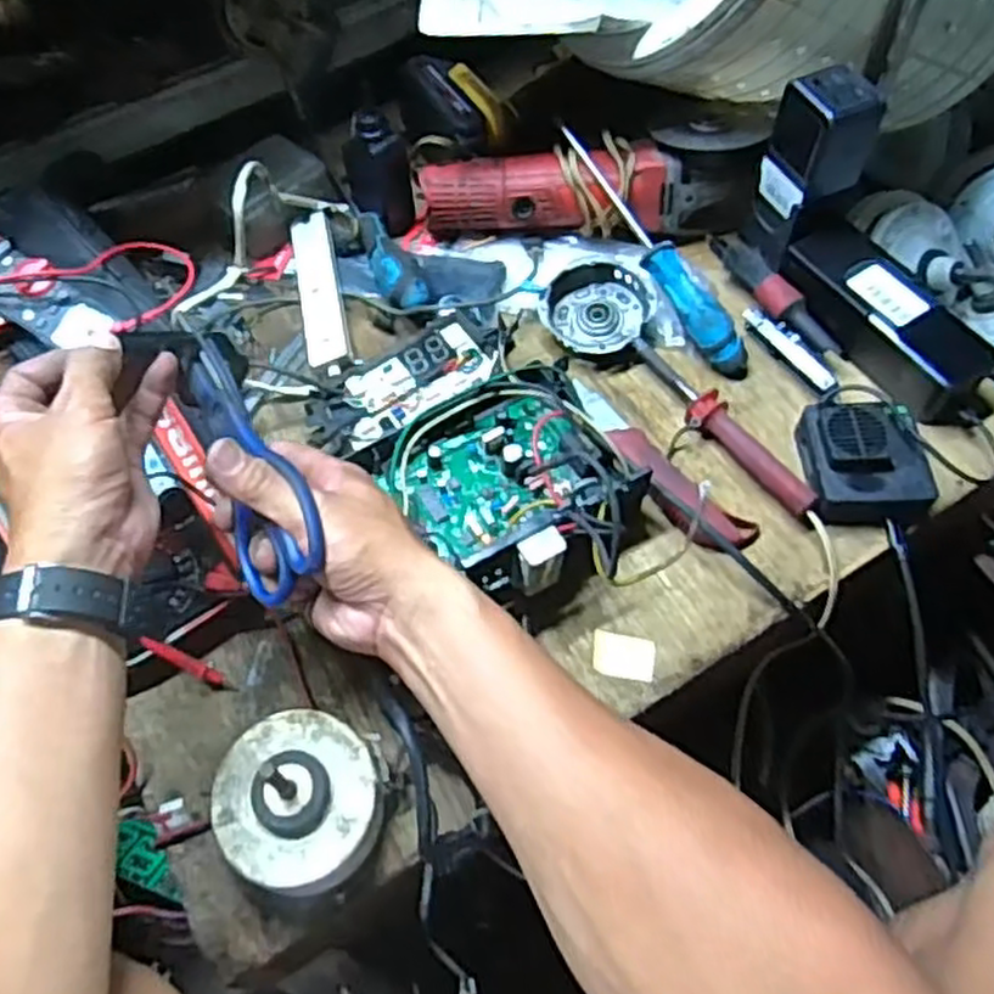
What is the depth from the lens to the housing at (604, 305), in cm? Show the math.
Edge pixels: (543, 311), (651, 311)
True size across the line of sight ≈ 8.6 cm
Size in the image = 651 - 543 = 108 px
Focal length ≈ 880 px
Distance from the camera = focal length × true size / size in the image = 880 × 8.6 / 108 = 70.1 cm
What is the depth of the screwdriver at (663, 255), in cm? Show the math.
Edge pixels: (569, 129), (736, 380)
True size across the line of sight ≈ 23.6 cm
Size in the image = √((736 - 569)² + (380 - 129)²) = 301 px
Distance from the camera = focal length × true size / size in the image = 880 × 23.6 / 301 = 69.0 cm
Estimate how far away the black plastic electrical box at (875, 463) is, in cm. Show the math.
Edge pixels: (801, 463), (930, 463)
True size across the line of sight ≈ 8.8 cm
Size in the image = 930 - 801 = 129 px
Distance from the camera = focal length × true size / size in the image = 880 × 8.8 / 129 = 60.0 cm
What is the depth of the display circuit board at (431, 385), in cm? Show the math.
Edge pixels: (347, 438), (497, 350)
True size across the line of sight ≈ 13.5 cm
Size in the image = √((497 - 347)² + (438 - 350)²) = 174 px
Distance from the camera = focal length × true size / size in the image = 880 × 13.5 / 174 = 68.3 cm
